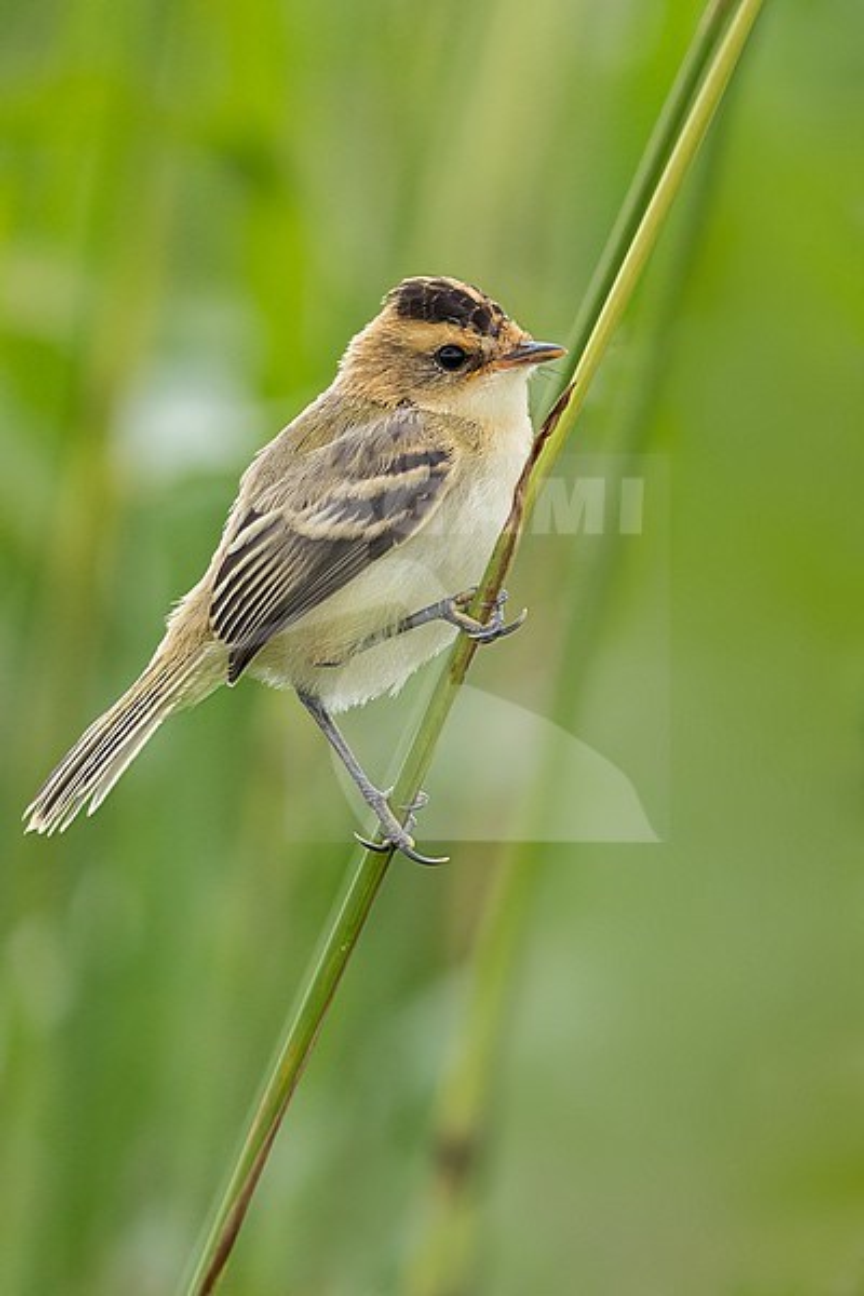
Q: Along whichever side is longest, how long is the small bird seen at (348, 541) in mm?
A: 96
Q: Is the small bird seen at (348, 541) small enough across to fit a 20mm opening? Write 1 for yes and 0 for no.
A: 0
